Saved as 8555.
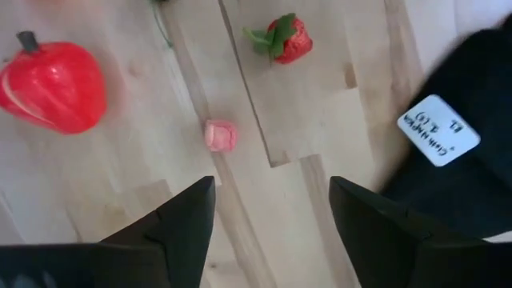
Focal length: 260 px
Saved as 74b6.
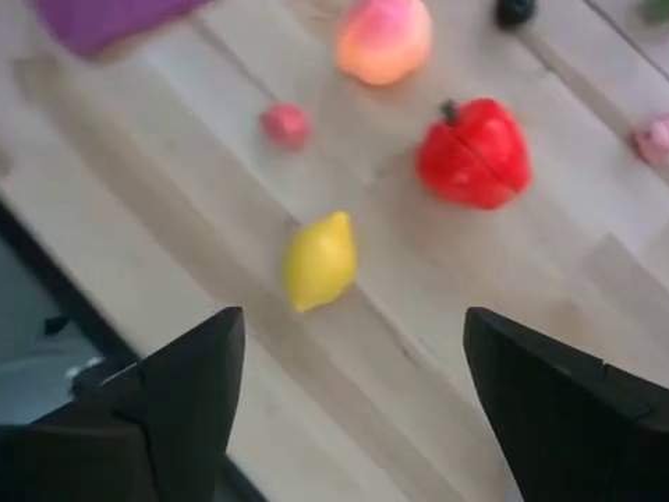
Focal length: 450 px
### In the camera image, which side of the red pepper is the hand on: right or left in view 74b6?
left

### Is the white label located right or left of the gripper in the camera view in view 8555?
right

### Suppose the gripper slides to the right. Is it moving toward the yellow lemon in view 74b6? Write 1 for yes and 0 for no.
0

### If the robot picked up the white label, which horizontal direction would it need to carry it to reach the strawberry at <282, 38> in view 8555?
left

